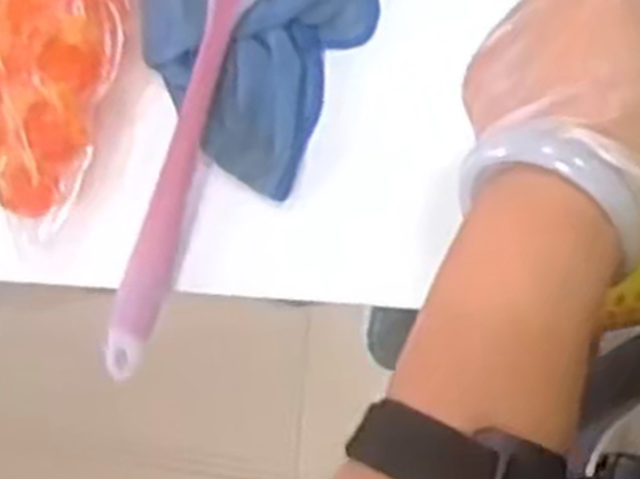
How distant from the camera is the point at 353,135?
0.508m

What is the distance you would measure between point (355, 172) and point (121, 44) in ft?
0.392

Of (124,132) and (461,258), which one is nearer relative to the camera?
(461,258)

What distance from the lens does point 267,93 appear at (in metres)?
0.505

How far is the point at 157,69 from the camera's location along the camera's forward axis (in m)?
0.518

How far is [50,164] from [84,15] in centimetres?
6.9

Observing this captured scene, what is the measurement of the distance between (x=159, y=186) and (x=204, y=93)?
5.0cm

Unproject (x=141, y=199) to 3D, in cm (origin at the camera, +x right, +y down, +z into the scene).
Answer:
(-8.1, -1.9, 53.4)

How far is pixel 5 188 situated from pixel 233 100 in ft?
0.360

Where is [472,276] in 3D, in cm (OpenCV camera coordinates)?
(4.7, 1.1, 33.9)

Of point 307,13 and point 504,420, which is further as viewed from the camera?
point 307,13

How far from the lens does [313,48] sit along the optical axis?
50.3cm

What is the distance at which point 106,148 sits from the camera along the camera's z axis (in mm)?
524

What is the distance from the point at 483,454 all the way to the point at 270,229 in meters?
0.221

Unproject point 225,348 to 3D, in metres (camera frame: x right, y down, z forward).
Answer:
(-0.177, 0.210, 2.203)

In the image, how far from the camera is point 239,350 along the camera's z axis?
222.8 centimetres

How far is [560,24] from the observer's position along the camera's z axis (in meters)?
0.353

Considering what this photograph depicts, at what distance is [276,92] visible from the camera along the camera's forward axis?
1.656 feet

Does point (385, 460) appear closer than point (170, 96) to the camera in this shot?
Yes

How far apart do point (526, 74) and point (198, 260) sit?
0.709 feet

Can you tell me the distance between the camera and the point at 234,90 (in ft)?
1.663
